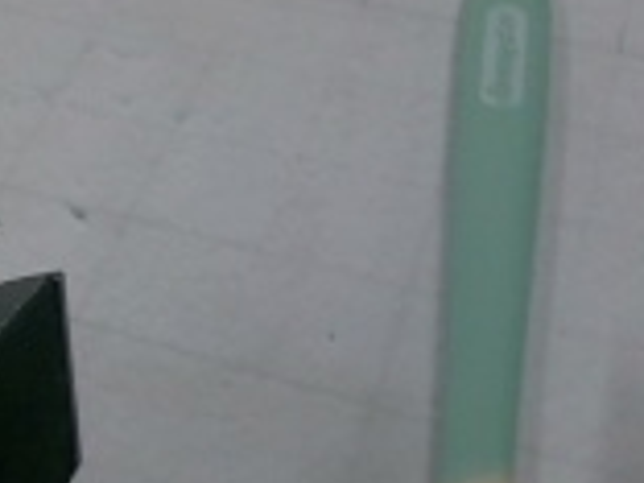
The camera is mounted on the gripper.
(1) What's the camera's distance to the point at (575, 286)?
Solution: Roughly 5.4 inches
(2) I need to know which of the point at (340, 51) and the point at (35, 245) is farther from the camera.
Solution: The point at (340, 51)
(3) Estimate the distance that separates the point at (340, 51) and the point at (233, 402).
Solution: Roughly 2.8 inches
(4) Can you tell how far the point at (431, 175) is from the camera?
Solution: Roughly 5.9 inches
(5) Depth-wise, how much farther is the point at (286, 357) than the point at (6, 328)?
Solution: Roughly 1.9 inches
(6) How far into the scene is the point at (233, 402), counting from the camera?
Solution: Roughly 5.0 inches
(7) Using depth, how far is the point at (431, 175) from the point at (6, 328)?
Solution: Roughly 3.3 inches
